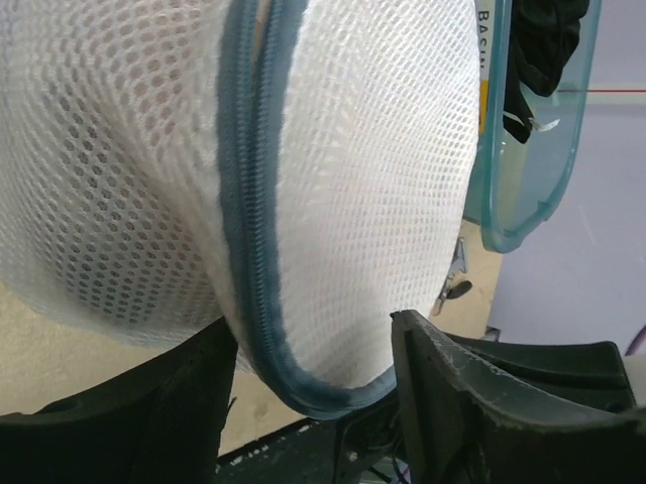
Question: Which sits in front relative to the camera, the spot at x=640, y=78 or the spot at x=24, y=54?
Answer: the spot at x=24, y=54

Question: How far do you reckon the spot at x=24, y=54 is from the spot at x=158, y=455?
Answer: about 3.8 inches

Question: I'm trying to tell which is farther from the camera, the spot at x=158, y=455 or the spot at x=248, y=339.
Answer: the spot at x=248, y=339

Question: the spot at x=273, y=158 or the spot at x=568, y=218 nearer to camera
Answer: the spot at x=273, y=158

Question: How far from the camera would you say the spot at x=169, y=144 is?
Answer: about 3.7 inches

